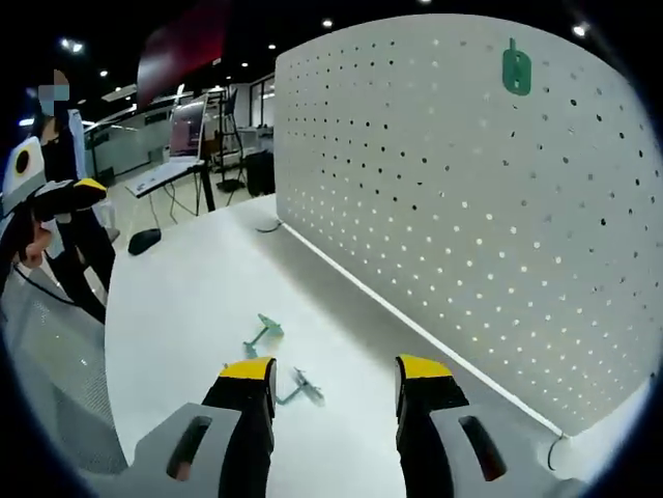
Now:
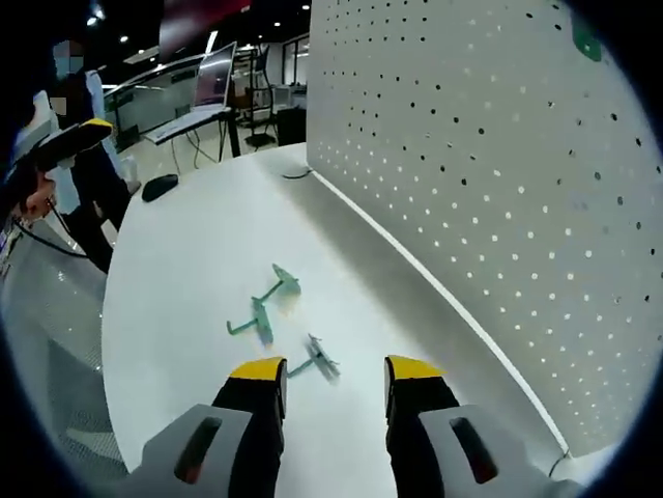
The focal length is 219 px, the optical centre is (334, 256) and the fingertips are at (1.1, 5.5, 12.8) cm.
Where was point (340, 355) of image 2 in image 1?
[324, 383]
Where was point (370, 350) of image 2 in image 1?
[352, 379]
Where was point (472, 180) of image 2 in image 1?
[440, 214]
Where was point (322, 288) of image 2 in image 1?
[303, 331]
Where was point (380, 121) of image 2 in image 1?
[347, 164]
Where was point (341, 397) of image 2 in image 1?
[328, 418]
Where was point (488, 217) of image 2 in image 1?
[460, 244]
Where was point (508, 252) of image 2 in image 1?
[483, 273]
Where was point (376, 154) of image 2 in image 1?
[346, 197]
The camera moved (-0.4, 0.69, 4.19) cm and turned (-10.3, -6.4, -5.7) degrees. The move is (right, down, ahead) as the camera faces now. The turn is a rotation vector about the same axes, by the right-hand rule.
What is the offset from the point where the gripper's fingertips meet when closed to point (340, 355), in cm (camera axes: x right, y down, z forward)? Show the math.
Same point in image 1: (324, 383)
Lens distortion: too large to triangulate
Depth by eye ≈ 18.2 cm
Right of the camera ≈ 0.5 cm
Down from the camera ≈ 8.9 cm
Offset = (right, down, depth) - fingertips = (0.5, 8.9, 18.2) - (1.1, 5.5, 12.8) = (-0.6, 3.4, 5.4) cm
Between the fingers? no
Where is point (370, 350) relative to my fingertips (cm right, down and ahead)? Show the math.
Same point in image 1: (352, 379)
Lens distortion: too large to triangulate
Depth by eye ≈ 18.7 cm
Right of the camera ≈ 3.3 cm
Down from the camera ≈ 8.6 cm
Offset = (right, down, depth) - fingertips = (3.3, 8.6, 18.7) - (1.1, 5.5, 12.8) = (2.2, 3.1, 5.9) cm
Between the fingers? no
